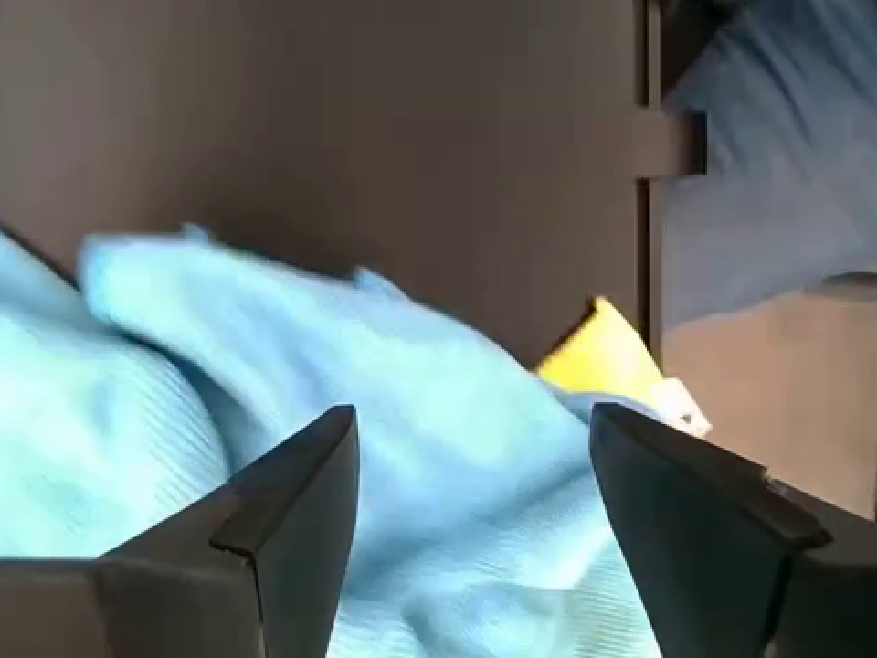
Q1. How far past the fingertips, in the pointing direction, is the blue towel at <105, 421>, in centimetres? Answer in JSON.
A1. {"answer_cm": 2}

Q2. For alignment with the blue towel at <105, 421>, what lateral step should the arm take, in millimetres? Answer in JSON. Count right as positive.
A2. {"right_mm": -80}

